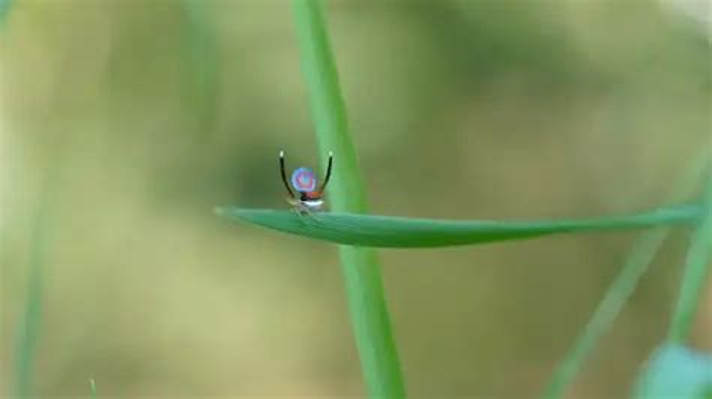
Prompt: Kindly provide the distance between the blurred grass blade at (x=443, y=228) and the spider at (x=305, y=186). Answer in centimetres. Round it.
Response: About 2 centimeters, straight-line.

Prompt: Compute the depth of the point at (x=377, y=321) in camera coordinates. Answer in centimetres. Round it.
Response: The depth is 16 centimeters.

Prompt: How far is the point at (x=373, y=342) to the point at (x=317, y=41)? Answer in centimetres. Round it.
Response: approx 3 centimeters

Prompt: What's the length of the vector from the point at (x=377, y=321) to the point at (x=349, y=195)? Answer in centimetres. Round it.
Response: About 1 centimeter apart.

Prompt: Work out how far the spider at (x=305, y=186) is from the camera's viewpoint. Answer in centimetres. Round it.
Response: The spider at (x=305, y=186) sits about 17 centimeters away.

